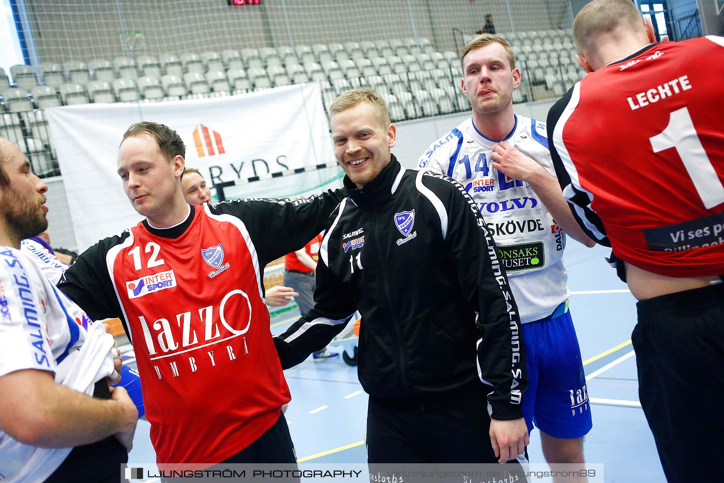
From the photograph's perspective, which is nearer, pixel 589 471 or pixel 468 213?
pixel 468 213

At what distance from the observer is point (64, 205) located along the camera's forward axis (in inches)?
306

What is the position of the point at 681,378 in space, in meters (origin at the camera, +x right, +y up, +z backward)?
(0.97, -0.41, -1.63)

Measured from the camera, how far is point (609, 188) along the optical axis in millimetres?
1751

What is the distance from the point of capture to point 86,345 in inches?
60.6

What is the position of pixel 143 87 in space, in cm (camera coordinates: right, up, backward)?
(-398, 280, -978)

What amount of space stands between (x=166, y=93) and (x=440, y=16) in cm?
904

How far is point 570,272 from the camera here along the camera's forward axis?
8.20 meters

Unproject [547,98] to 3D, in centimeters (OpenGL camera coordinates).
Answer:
(456, 351, -1321)

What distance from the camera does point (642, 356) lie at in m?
1.76

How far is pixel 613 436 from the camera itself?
3.33m

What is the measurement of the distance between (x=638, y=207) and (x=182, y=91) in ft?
31.6

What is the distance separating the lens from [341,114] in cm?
208

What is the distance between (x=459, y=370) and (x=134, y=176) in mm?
1426

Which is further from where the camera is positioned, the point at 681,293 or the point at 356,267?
the point at 356,267

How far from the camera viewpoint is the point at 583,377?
8.18 feet

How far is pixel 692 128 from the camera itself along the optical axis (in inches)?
63.5

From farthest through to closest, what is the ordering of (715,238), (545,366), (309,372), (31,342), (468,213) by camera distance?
(309,372), (545,366), (468,213), (715,238), (31,342)

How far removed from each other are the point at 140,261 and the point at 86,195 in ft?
19.9

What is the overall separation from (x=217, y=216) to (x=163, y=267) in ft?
1.03

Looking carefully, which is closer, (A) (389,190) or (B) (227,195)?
(A) (389,190)

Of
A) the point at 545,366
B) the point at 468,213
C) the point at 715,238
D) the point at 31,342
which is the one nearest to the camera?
the point at 31,342

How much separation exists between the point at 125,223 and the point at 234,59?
17.8ft
